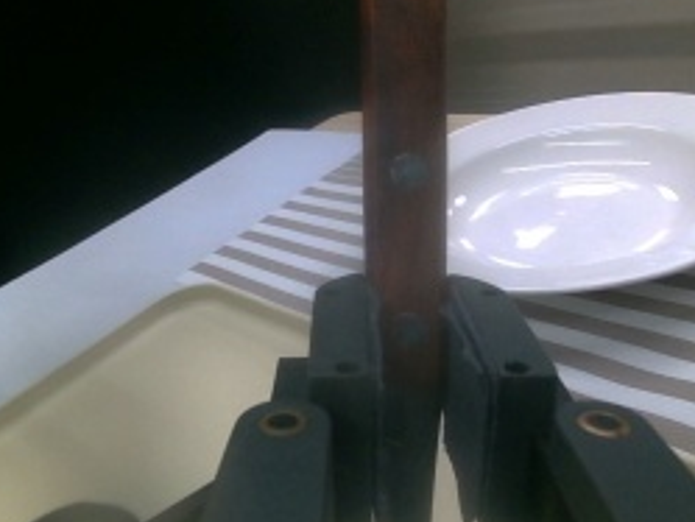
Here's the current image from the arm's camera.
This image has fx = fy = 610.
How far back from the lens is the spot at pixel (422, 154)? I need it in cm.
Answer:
About 9 cm.
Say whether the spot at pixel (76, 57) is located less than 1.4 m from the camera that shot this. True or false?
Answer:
True.
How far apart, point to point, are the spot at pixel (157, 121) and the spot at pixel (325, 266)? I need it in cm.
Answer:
Approximately 61 cm.
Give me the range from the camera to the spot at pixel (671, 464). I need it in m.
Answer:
I'd say 0.06 m.
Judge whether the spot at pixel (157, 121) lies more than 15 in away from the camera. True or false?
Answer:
True.
